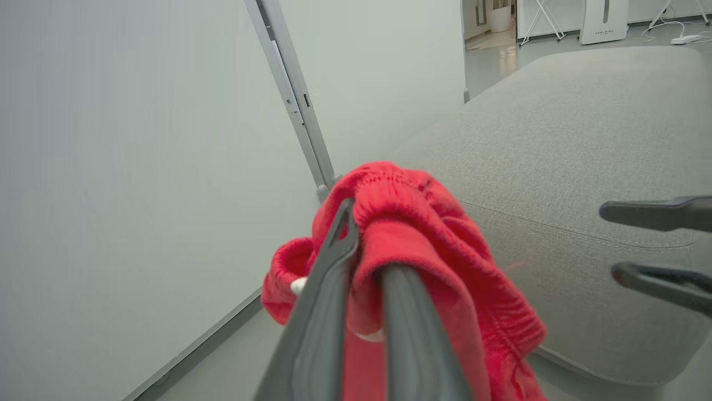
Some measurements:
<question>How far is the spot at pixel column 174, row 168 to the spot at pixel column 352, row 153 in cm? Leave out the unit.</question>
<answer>51.3</answer>
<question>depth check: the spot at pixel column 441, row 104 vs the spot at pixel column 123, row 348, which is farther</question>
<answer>spot at pixel column 441, row 104</answer>
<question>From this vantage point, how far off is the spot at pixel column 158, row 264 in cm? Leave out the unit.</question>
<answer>57.1</answer>
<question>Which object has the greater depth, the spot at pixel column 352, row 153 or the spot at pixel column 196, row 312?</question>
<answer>spot at pixel column 352, row 153</answer>
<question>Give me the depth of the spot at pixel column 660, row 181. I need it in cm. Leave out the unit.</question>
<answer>33.1</answer>
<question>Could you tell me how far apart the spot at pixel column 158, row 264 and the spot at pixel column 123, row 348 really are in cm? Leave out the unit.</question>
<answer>18.8</answer>
